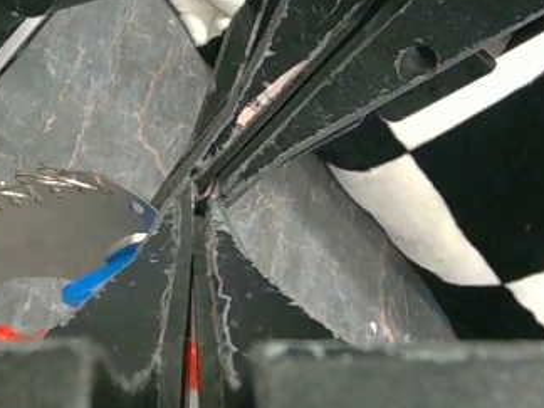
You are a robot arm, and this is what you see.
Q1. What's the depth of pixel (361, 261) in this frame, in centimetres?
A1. 67.2 cm

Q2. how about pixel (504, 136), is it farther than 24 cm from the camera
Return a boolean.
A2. true

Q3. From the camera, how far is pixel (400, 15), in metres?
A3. 0.159 m

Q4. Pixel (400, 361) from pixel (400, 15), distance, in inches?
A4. 5.3 in

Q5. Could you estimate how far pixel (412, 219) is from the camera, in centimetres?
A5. 59.4 cm

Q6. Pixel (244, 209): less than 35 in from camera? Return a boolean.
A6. true

